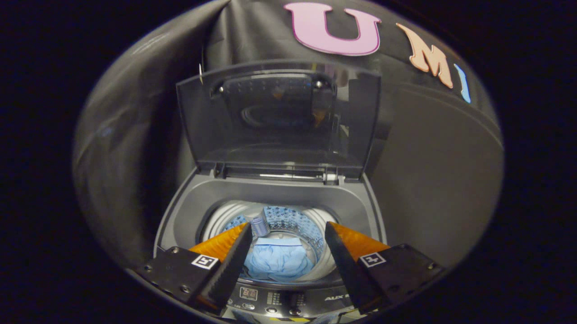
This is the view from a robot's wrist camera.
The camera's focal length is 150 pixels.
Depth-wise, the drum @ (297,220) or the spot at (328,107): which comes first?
spot at (328,107)
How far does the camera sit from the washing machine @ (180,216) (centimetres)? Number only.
21.3
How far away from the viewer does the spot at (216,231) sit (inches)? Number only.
9.8
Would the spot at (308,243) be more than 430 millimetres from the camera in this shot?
no
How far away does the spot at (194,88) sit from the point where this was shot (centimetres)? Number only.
18.1
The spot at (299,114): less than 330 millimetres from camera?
yes
